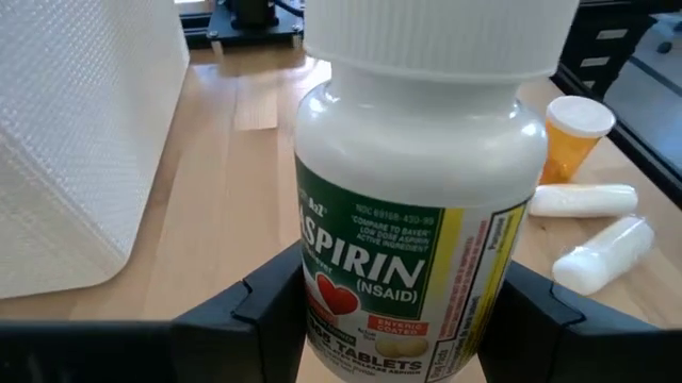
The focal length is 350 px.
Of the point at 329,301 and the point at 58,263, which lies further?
the point at 58,263

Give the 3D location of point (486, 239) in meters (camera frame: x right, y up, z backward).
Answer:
(0.025, -0.008, -0.059)

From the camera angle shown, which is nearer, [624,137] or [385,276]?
[385,276]

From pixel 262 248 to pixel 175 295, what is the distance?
6.7 centimetres

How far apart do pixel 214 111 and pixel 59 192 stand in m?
0.215

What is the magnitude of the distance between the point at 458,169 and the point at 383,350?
43 mm

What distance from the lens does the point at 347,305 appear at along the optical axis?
0.232ft

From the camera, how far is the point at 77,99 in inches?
7.84

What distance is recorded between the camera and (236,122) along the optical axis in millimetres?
365

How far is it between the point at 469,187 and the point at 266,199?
0.257 m

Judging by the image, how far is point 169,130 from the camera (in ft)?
1.167

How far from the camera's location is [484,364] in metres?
0.084

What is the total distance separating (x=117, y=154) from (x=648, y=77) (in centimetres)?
254.5

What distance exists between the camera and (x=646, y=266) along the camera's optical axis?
254 mm

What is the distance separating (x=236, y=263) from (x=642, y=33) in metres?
0.690

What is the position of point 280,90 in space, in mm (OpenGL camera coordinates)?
(-74, 121, -403)

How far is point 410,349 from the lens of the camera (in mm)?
72

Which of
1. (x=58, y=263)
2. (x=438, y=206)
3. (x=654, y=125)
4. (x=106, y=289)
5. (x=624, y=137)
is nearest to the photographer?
(x=438, y=206)

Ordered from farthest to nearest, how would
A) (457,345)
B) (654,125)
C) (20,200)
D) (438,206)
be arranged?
(654,125), (20,200), (457,345), (438,206)

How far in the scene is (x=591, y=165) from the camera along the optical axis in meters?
0.323

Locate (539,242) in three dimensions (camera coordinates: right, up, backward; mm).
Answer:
(153, -37, -267)

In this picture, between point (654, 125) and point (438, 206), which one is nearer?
point (438, 206)

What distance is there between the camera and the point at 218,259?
10.11 inches
